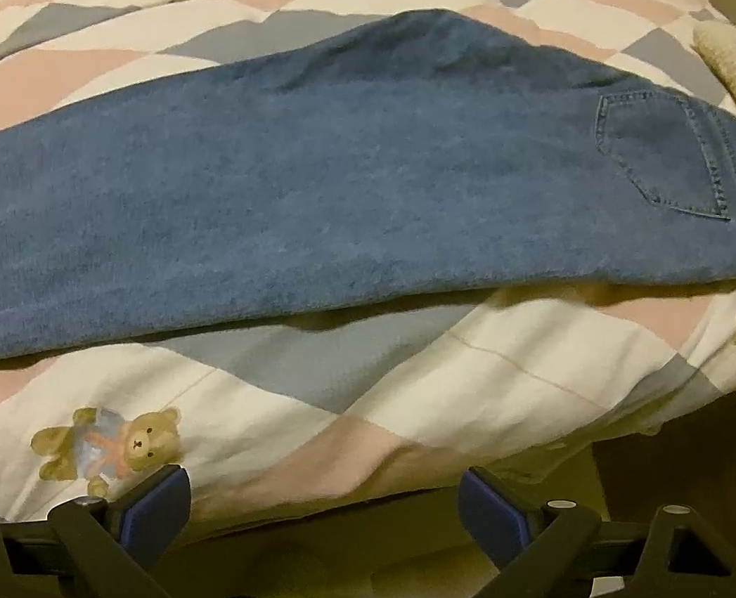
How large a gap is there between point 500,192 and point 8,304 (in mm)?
307

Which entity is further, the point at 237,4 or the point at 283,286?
the point at 237,4

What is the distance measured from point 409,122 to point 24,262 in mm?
264

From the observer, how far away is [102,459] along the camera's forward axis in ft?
0.742

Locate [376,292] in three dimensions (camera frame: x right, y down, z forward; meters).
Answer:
(0.004, -0.003, 0.278)

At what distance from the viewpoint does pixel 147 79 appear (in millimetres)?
346

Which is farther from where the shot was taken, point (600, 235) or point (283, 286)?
point (600, 235)

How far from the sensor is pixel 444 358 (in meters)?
0.278

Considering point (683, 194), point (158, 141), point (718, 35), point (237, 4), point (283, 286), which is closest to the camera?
point (283, 286)

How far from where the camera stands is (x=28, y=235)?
0.902 ft

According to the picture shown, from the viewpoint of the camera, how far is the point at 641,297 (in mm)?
323

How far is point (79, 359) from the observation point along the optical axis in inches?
9.44

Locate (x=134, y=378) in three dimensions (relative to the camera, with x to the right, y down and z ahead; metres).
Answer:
(-0.113, 0.037, 0.238)

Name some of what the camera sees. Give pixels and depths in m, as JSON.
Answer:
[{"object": "quilt", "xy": [325, 386], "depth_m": 0.258}]

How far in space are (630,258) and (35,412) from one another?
36.3 centimetres

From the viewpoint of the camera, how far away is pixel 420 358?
0.276 metres

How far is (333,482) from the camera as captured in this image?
0.255 metres

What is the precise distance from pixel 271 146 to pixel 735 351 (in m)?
0.372
